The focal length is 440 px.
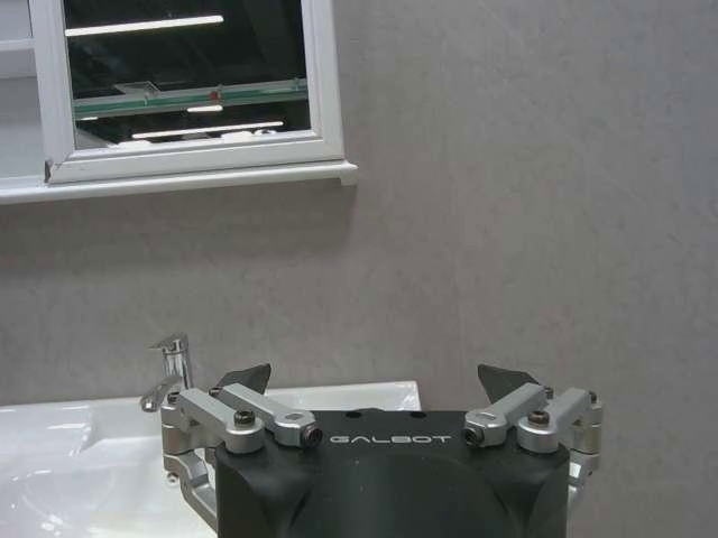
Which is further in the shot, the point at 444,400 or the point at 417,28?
the point at 444,400

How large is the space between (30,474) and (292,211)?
59.0 centimetres

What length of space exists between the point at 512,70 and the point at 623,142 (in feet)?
0.723

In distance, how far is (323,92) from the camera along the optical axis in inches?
25.04

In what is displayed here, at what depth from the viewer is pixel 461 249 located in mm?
754

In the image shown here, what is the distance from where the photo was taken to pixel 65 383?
0.812m

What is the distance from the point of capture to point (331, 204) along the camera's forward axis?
76.2 cm

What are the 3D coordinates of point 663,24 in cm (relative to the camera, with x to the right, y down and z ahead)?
(50.3, -40.4, 70.4)

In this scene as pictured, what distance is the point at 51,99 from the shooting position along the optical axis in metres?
0.682

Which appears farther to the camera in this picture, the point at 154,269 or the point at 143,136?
the point at 154,269

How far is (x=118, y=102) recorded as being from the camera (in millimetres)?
718

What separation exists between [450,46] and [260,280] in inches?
20.16

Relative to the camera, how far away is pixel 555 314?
2.476ft

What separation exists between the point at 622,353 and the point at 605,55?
50.1 centimetres

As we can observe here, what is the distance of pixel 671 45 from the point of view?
0.705 metres

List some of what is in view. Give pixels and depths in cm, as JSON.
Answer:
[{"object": "chrome tap", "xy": [167, 365], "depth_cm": 70.3}]

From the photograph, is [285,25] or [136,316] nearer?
[285,25]

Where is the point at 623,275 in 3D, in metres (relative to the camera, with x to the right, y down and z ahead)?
(0.458, 0.004, 0.738)
